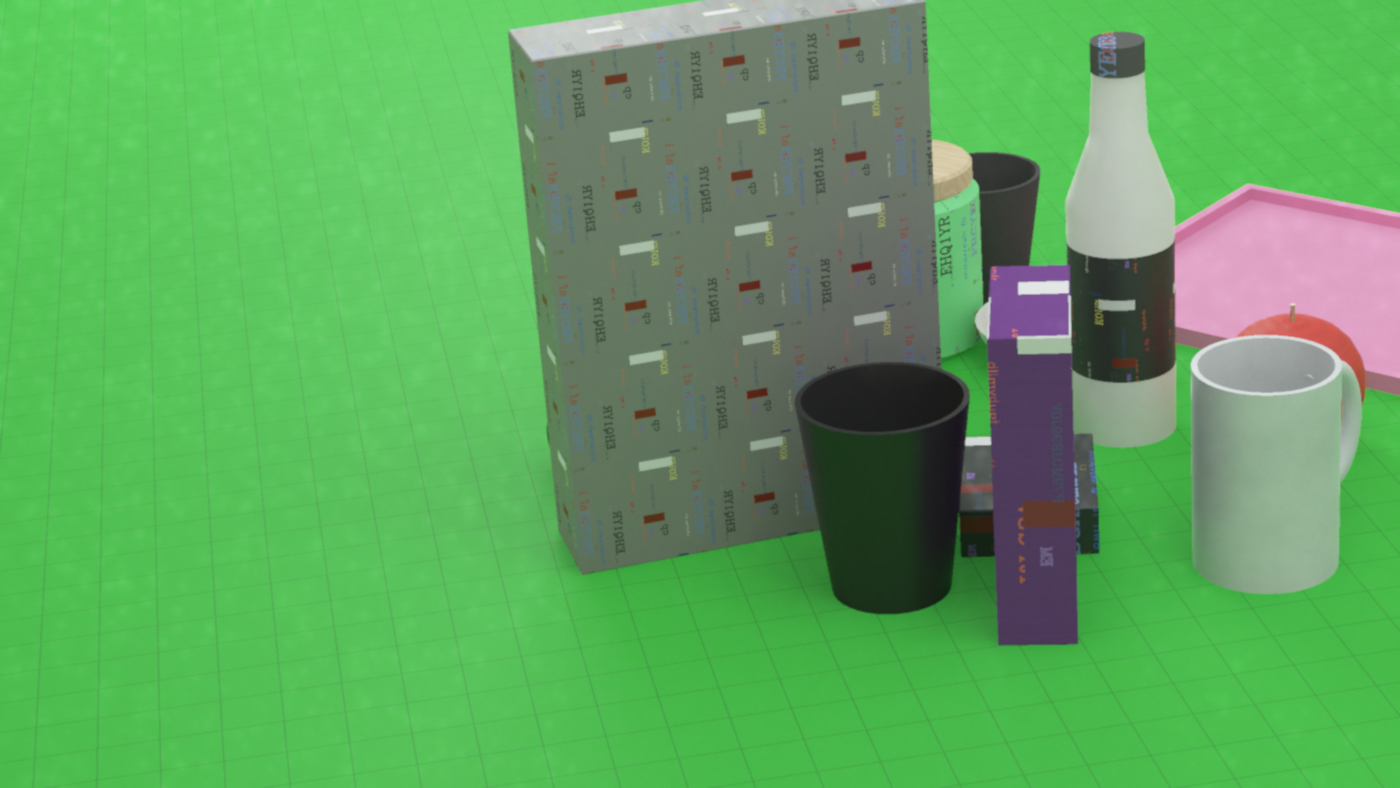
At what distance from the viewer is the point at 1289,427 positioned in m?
1.520

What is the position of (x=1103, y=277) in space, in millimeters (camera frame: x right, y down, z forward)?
(223, -64, 1688)

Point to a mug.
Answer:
(1270, 461)

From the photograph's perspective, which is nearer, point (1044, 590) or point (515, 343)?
point (1044, 590)

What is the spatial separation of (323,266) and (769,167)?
0.584 metres

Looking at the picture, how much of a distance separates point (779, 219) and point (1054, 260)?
45.0 cm

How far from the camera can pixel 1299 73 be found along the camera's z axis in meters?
2.296

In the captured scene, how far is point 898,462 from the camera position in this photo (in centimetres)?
152.0

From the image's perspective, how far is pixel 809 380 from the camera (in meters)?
1.623

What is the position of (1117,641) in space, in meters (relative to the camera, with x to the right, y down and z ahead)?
(0.208, 0.124, 1.525)

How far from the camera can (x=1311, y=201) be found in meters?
2.026

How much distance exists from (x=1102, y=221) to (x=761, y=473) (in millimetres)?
236

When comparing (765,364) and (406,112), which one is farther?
(406,112)

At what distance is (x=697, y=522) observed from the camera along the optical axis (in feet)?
5.374

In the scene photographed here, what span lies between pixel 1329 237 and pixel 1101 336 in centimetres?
34.4

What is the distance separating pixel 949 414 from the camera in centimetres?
157.4

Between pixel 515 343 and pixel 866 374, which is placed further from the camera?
pixel 515 343

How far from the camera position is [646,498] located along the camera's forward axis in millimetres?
1624

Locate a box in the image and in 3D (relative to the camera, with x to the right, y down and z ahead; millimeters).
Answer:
(1033, 454), at (162, 29, 1483)
